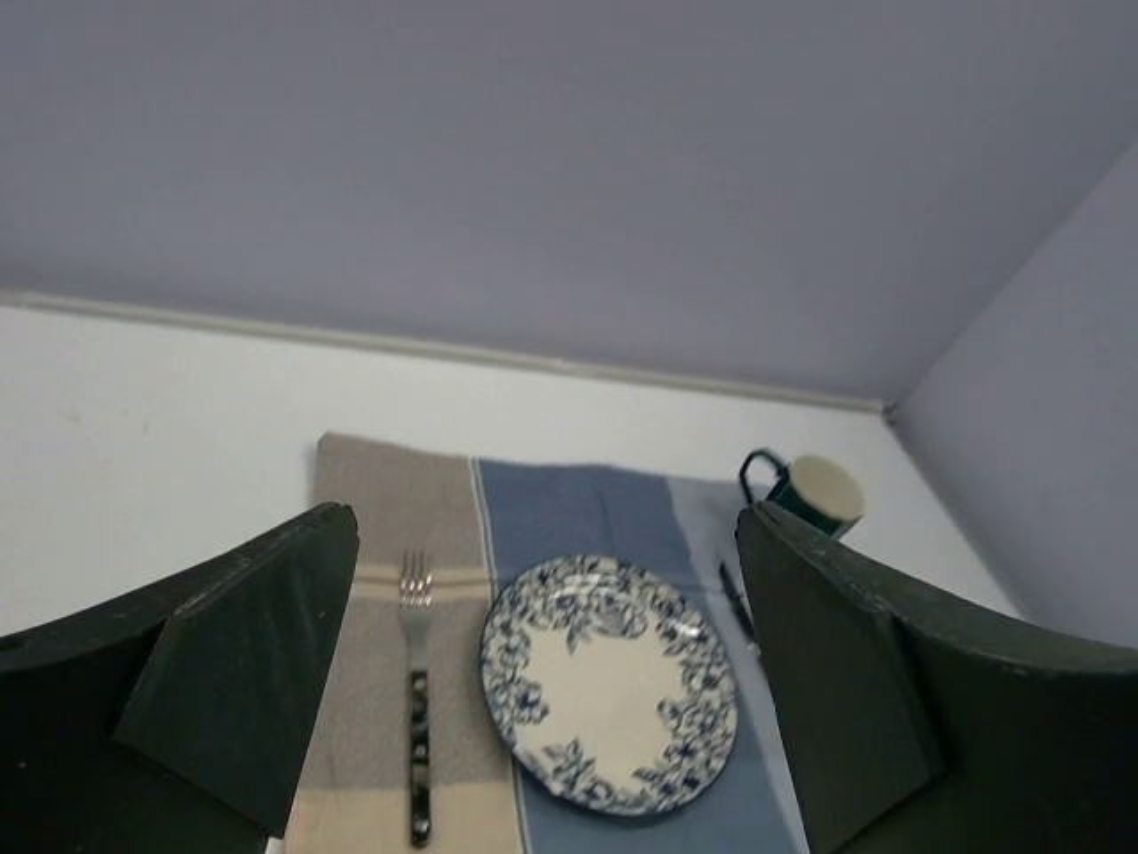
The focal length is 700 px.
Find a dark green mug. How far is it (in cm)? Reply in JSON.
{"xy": [815, 490], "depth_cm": 65.7}
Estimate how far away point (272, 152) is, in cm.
61.5
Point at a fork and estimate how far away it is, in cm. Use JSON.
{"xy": [416, 564], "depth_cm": 57.4}
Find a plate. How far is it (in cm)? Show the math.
Pixel: (607, 675)
Endpoints: (509, 587), (708, 785)
Span in the image = sqrt((708 - 509)^2 + (785 - 587)^2) = 281 px
Real span: about 21.3 cm
Distance = focal length * real span / span in the image = 700 * 21.3 / 281 = 53.1 cm
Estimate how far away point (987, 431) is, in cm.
93.1
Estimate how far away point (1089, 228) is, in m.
0.828
